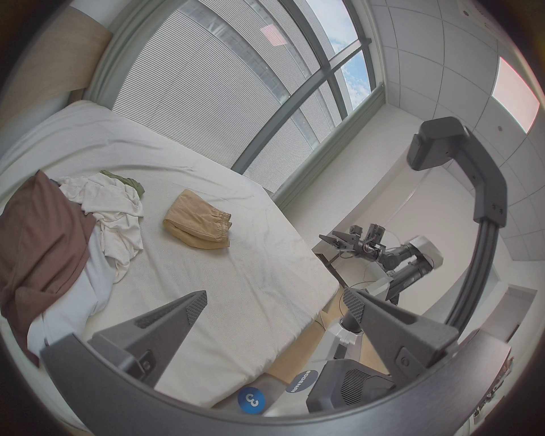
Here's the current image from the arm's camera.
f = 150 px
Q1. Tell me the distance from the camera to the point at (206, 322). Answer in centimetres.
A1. About 29.4 cm

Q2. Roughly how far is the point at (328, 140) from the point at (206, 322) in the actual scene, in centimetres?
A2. About 223.8 cm

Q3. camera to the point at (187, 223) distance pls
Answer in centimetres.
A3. About 43.9 cm

